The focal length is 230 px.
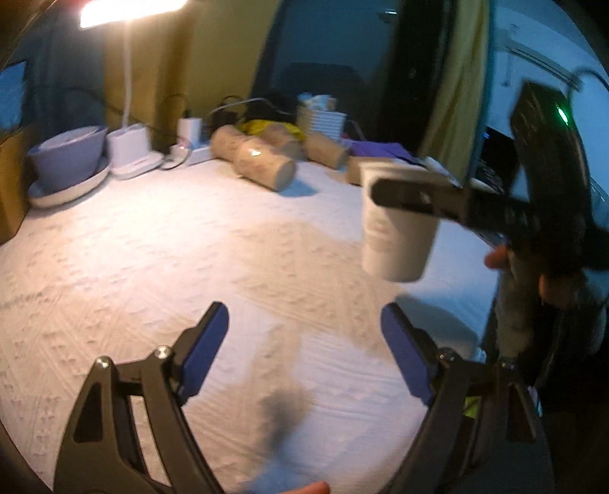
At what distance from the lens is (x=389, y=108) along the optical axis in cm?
101.6

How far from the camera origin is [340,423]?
115 millimetres

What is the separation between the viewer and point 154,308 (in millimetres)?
152

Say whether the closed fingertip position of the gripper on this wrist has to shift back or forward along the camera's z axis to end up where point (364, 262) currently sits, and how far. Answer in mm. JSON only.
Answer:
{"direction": "forward", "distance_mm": 38}

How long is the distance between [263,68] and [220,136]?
273mm

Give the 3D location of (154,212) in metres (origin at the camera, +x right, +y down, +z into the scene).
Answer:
(-0.187, -0.042, 0.249)

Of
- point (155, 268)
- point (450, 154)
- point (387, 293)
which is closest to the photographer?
point (155, 268)

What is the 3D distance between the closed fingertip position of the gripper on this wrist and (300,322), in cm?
5.3

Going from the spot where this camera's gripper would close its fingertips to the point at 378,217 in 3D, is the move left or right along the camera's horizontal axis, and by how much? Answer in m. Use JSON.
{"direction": "right", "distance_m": 0.051}

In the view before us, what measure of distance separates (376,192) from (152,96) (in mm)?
452

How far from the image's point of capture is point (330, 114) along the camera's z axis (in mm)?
523

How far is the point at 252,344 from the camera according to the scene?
0.153 meters

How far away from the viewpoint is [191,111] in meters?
0.394

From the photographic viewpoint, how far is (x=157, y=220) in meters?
0.239

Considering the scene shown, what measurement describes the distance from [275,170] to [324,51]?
61.2 centimetres

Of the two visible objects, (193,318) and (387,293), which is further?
(387,293)

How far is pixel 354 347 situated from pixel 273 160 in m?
0.270

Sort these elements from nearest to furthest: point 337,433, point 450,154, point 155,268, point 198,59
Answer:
point 337,433 → point 155,268 → point 198,59 → point 450,154

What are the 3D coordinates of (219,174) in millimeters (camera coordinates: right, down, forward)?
(-145, -125, 375)

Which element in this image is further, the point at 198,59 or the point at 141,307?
the point at 198,59

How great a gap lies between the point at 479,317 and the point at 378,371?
0.549ft

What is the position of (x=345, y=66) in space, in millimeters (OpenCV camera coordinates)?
(166, -691, 690)

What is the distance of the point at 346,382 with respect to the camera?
14.0 cm

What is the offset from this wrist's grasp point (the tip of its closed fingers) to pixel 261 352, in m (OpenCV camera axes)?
(-0.029, 0.039, 0.019)

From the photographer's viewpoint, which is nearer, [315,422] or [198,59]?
[315,422]

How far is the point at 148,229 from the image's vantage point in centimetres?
22.3

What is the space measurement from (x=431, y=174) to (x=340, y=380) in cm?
15.1
